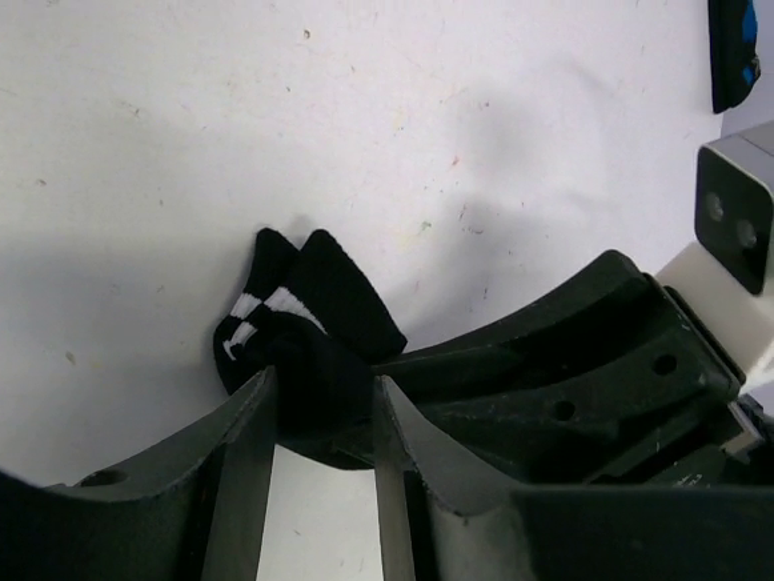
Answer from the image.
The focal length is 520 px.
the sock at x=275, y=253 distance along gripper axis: 6 cm
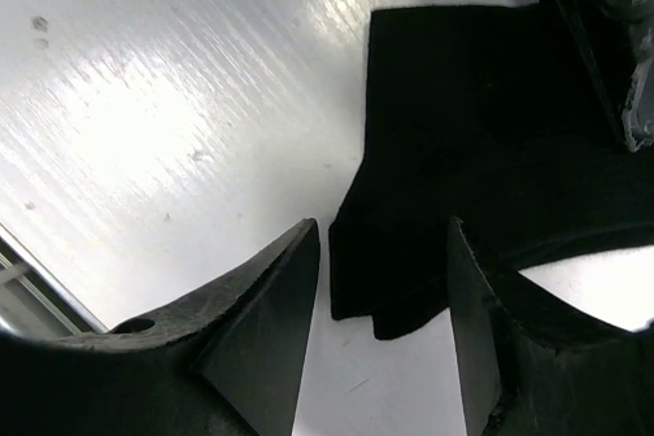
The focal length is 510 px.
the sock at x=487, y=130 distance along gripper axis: 3 cm
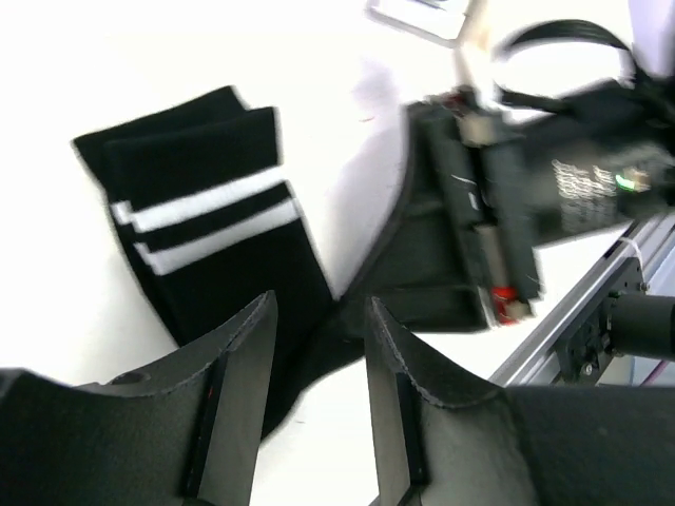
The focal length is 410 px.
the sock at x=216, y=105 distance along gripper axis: 10 cm
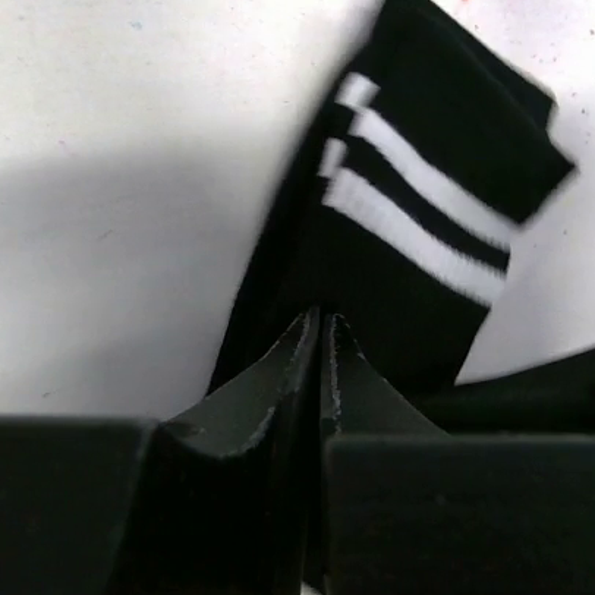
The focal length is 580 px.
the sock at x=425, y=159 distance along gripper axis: 6 cm
